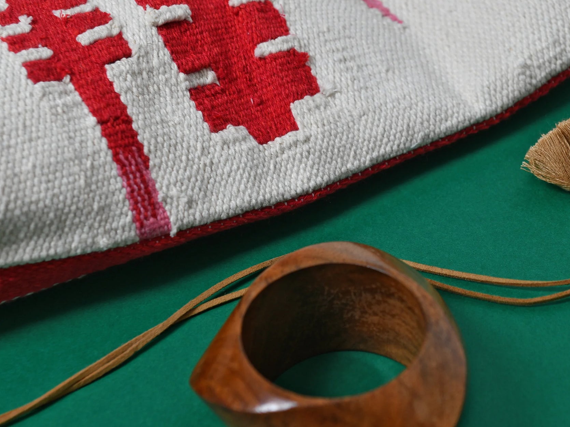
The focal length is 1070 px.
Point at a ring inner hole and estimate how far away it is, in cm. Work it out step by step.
Pixel: (330, 318)
Edge pixels: (243, 326), (419, 309)
Size in the image = √((419 − 243)² + (326 − 309)²) = 177 px
Physical size ≈ 6.5 cm
Distance = focal length × physical size / size in the image = 1070 × 6.5 / 177 = 39.3 cm
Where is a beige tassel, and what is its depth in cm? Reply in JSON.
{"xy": [558, 164], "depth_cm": 45.7}
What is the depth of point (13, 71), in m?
0.420
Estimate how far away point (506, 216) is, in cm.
45.8
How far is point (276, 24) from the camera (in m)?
0.469
